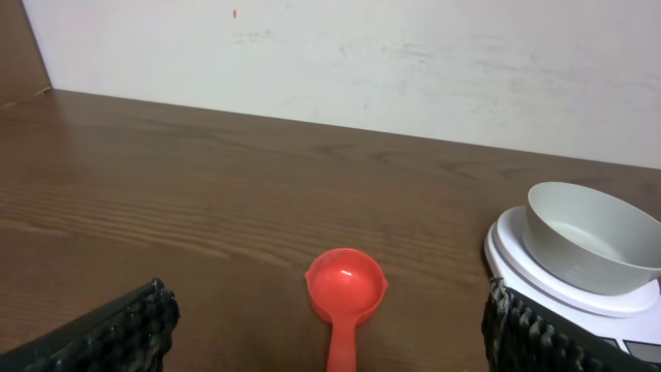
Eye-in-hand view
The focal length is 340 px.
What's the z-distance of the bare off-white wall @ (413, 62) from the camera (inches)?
~21 inches

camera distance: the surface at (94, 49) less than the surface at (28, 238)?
no

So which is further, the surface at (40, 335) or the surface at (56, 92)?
the surface at (56, 92)

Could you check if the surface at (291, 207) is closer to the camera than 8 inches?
no

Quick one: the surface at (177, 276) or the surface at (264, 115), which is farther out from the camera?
the surface at (264, 115)

